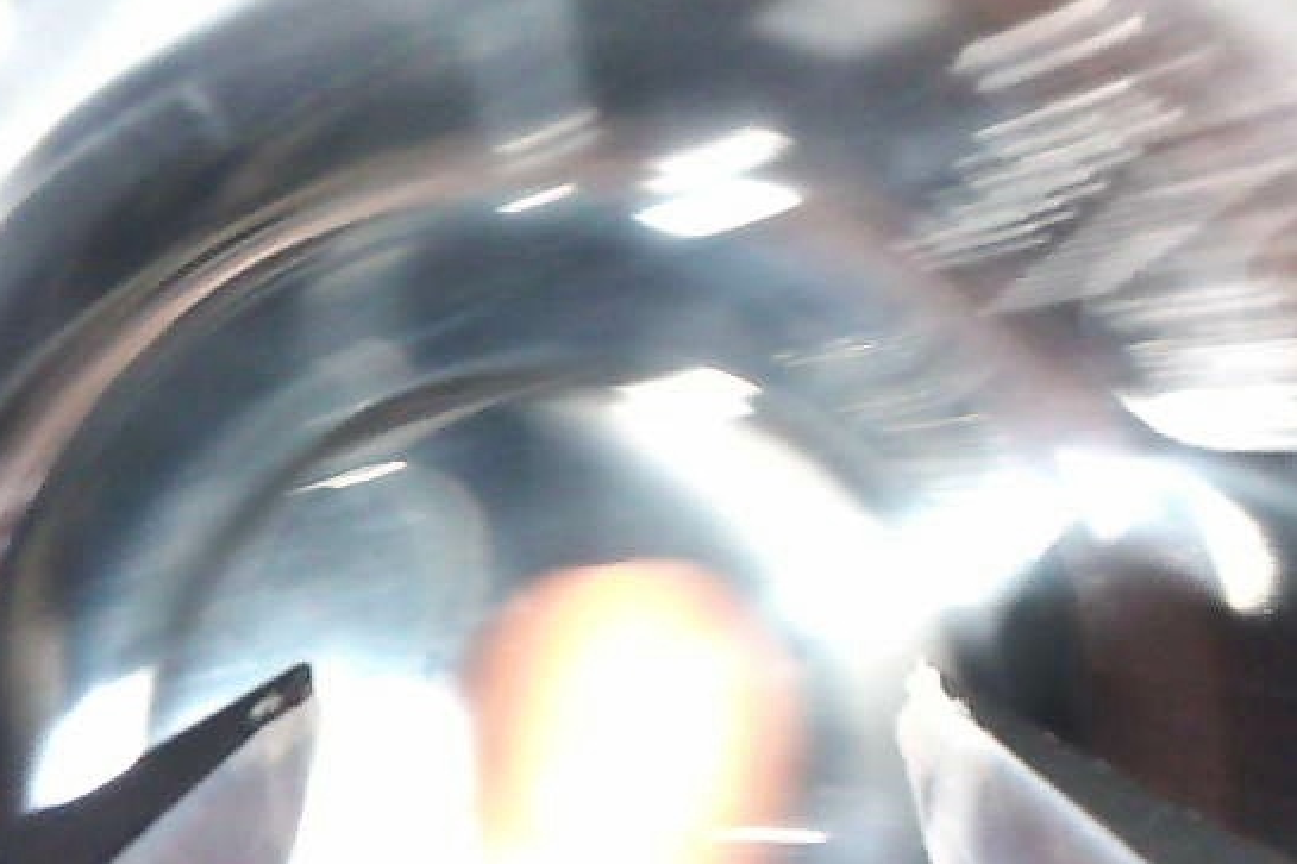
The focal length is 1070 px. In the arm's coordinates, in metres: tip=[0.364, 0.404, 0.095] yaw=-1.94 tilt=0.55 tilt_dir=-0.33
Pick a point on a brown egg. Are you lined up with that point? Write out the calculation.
Brown egg: at (631, 696)
Where the gripper would land: (617, 689)
Error right in the image ~ 0.001 m
Error up in the image ~ -0.001 m
Image right, in the arm's axes = (cos(yaw), sin(yaw)) = (cos(-1.94), sin(-1.94)) = (-0.361, -0.933)
Image up, in the arm's axes = (-sin(yaw), cos(yaw)) = (0.933, -0.361)
Move = error right * image right + error up * image up = 0.001 * (-0.361, -0.933) + (-0.001) * (0.933, -0.361) = (-0.001, -0.001) m
Goal = tip + move = (0.364, 0.404) + (-0.001, -0.001) = (0.363, 0.403) m
Length of the move = sqrt((-0.001)**2 + (-0.001)**2) = 0.001 m
Lined up (within 0.02 m)? 0.001 < 0.02, so yes
